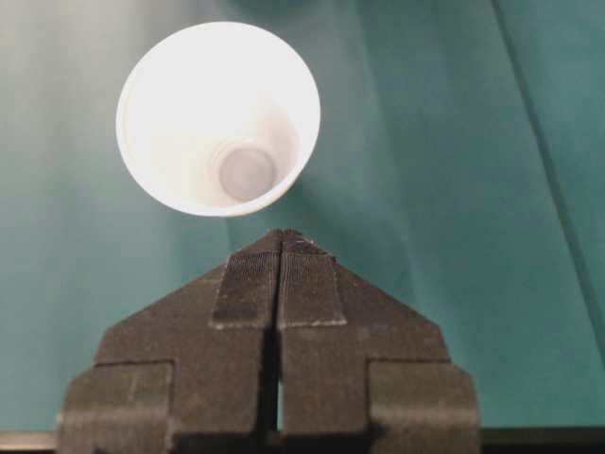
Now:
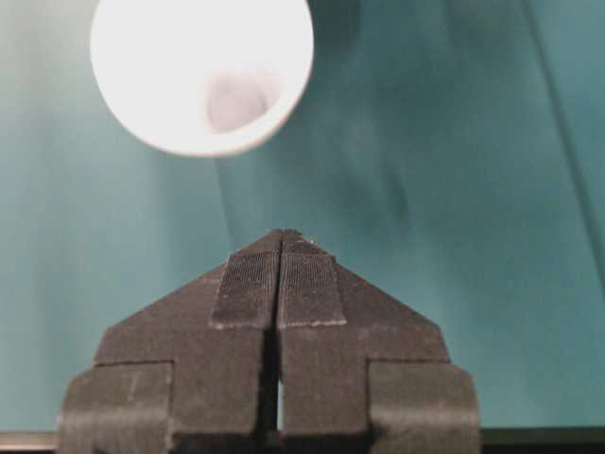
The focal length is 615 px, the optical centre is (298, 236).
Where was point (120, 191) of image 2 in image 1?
[139, 268]
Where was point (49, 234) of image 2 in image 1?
[70, 308]
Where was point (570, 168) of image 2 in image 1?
[563, 249]
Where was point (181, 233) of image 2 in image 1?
hidden
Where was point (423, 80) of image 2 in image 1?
[422, 167]
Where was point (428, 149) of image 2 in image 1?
[429, 231]
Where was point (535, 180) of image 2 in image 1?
[530, 260]
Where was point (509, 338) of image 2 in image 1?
[511, 413]
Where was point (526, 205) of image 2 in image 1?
[522, 284]
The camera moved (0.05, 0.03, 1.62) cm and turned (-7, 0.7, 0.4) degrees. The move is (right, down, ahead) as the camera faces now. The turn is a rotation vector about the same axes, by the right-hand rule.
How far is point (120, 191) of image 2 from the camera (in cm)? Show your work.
In image 1: (139, 268)
Lens distortion: small
Corrected for the turn = (139, 268) rotated by (7, -0.7, -0.4) degrees = (131, 194)
Shift in x = 131 - 120 = 11 px
Pixels from centre = 131 - 298 = -167 px
Depth = (focal length * move right - pixels from centre * move ahead) / shift = (615 * 0.05 - (-167) * 1.62) / 11 = (30.75 - (-270.54)) / 11 = 301.29 / 11 = 27.4 cm
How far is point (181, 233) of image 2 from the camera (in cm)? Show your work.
In image 1: hidden, so can't triangulate
Estimated depth ~ 27.8 cm
